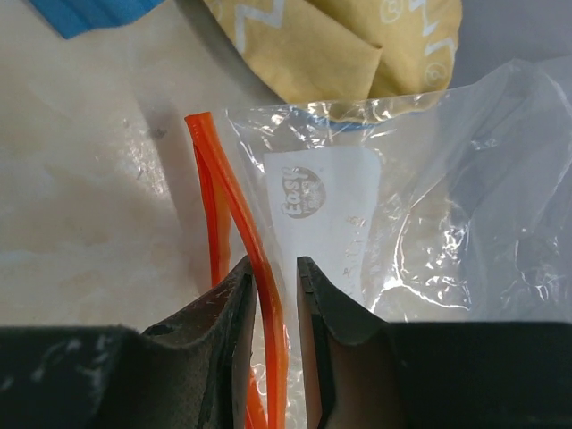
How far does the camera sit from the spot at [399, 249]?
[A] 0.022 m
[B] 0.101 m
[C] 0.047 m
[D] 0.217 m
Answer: D
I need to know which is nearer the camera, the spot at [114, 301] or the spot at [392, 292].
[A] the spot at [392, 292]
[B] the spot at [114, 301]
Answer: B
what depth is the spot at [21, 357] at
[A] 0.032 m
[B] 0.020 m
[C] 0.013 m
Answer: A
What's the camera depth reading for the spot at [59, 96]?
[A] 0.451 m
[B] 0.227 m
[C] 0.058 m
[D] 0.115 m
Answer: D
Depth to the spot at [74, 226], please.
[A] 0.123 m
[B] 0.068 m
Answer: A
